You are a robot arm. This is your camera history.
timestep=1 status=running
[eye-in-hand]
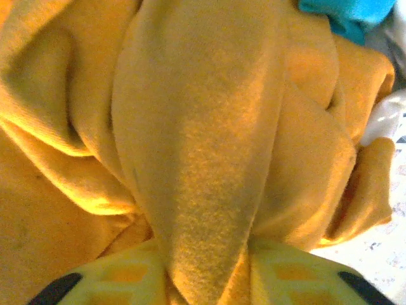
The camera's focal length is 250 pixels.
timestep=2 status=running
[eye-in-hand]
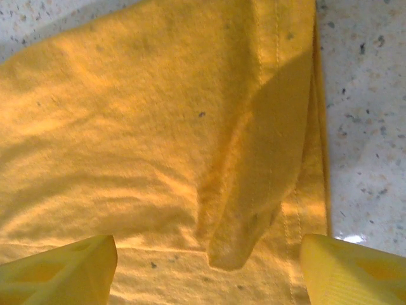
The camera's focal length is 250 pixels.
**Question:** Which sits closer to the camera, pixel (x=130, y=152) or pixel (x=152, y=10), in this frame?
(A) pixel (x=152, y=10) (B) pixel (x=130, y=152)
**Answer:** (A) pixel (x=152, y=10)

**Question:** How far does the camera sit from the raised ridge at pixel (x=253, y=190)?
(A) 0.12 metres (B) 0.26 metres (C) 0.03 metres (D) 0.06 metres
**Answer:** (A) 0.12 metres

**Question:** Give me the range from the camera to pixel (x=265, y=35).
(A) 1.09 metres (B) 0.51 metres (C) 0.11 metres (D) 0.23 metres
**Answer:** (C) 0.11 metres

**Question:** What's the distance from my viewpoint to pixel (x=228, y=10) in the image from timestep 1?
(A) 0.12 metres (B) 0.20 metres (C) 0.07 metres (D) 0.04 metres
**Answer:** (C) 0.07 metres

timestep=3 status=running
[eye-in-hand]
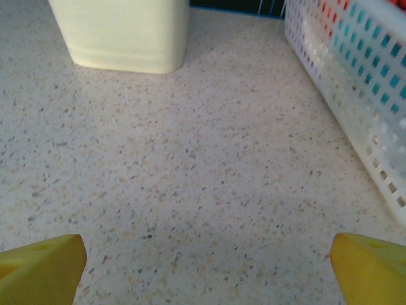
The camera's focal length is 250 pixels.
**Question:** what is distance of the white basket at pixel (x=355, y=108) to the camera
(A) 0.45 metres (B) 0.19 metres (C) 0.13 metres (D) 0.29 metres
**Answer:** (B) 0.19 metres

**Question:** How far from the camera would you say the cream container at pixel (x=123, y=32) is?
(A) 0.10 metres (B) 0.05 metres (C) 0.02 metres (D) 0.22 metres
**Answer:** (D) 0.22 metres

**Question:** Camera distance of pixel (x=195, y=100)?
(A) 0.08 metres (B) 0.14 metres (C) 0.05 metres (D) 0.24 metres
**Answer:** (D) 0.24 metres

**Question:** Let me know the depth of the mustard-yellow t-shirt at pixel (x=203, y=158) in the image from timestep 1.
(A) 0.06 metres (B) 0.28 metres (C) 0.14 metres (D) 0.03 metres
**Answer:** (A) 0.06 metres

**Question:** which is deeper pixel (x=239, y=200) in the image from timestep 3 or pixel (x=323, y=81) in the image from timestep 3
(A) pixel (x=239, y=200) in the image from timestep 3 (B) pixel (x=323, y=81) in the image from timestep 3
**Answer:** (B) pixel (x=323, y=81) in the image from timestep 3

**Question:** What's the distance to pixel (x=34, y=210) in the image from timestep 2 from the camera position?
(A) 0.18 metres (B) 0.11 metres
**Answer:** (A) 0.18 metres

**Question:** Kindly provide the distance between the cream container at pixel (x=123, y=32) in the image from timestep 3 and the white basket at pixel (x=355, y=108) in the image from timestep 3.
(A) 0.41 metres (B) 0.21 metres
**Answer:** (B) 0.21 metres

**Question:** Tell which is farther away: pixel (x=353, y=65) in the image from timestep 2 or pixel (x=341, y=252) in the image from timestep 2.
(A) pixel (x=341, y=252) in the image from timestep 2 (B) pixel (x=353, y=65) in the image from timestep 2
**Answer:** (B) pixel (x=353, y=65) in the image from timestep 2

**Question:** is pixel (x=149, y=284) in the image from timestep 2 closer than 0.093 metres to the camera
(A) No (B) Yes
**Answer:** (A) No

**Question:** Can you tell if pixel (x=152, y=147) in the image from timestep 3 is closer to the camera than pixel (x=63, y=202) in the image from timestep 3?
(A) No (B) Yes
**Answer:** (A) No

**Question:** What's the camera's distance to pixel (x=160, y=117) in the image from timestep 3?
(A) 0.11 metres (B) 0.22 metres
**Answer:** (B) 0.22 metres

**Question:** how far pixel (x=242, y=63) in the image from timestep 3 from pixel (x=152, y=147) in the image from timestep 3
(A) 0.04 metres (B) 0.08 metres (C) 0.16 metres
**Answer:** (C) 0.16 metres

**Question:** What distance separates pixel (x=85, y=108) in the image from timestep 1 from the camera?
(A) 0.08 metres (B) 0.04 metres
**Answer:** (A) 0.08 metres

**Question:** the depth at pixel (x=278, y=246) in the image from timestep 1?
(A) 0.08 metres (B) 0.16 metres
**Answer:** (A) 0.08 metres

